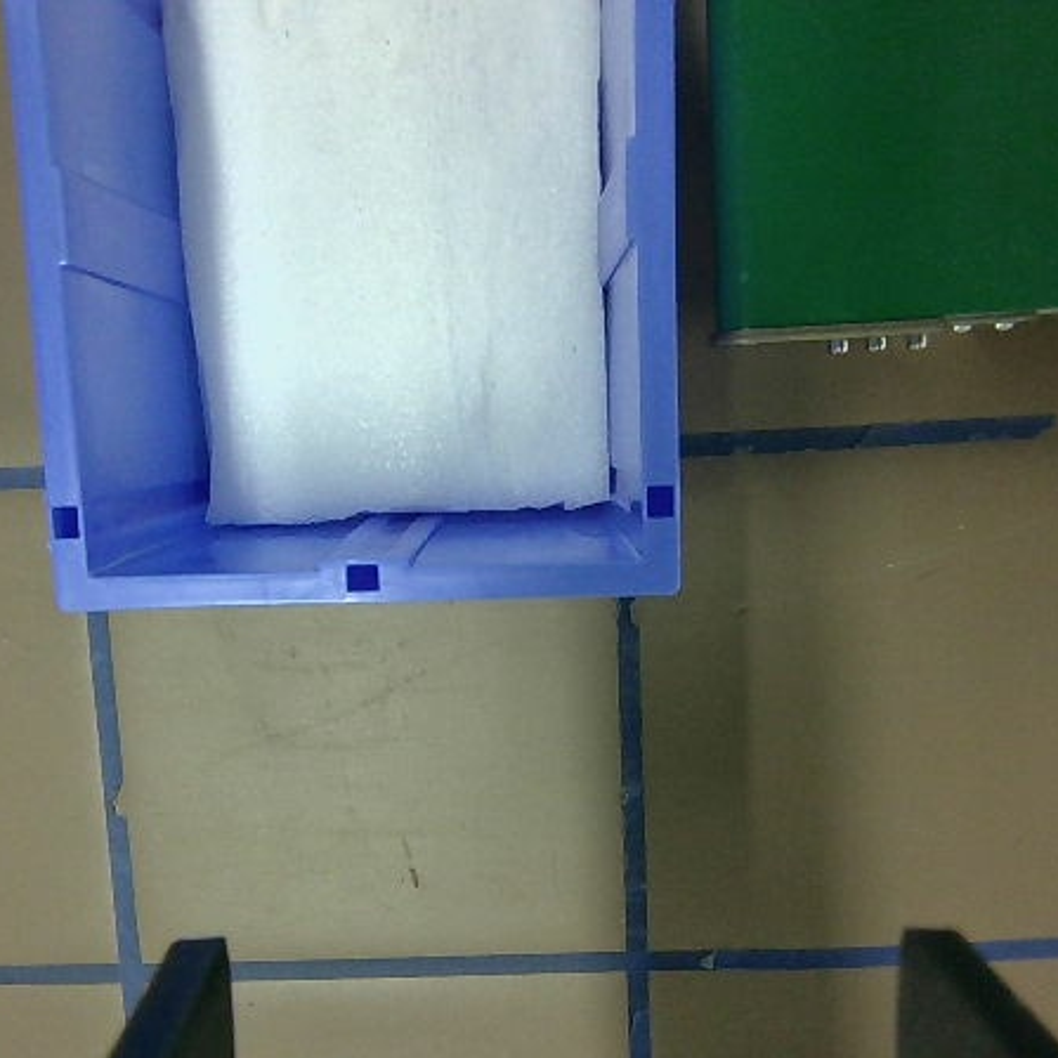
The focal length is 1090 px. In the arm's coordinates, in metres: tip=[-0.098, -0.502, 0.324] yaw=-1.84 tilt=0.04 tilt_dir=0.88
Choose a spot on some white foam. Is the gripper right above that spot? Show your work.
White foam: at (388, 154)
Where the gripper would land: (533, 627)
Gap right in the picture ≈ -0.054 m
Gap up in the picture ≈ 0.195 m
Picture right, in the arm's axes = (cos(yaw), sin(yaw)) = (cos(-1.84), sin(-1.84)) = (-0.266, -0.964)
Picture up, in the arm's axes = (-sin(yaw), cos(yaw)) = (0.964, -0.266)
Move = gap right × picture right + gap up × picture up = -0.054 × (-0.266, -0.964) + 0.195 × (0.964, -0.266) = (0.202, 0.000) m
New position = tip + move = (-0.098, -0.502) + (0.202, 0.000) = (0.104, -0.502) m
Length of the move = √(0.202² + 0.000²) = 0.202 m
Lined up (within 0.02 m)? 0.202 ≥ 0.02, so no
